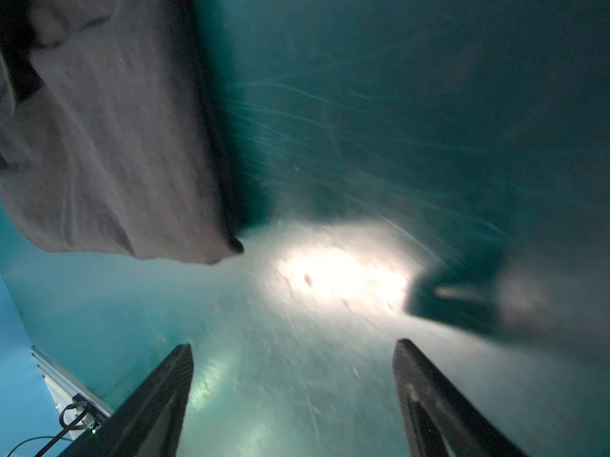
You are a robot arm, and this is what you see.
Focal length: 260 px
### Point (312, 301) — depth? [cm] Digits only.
13.1

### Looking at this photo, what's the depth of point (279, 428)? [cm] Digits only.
18.1

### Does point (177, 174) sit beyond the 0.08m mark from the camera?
Yes

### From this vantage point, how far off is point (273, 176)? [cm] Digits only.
11.6

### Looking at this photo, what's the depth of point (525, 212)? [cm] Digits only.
8.4

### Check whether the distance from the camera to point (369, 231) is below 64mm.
No

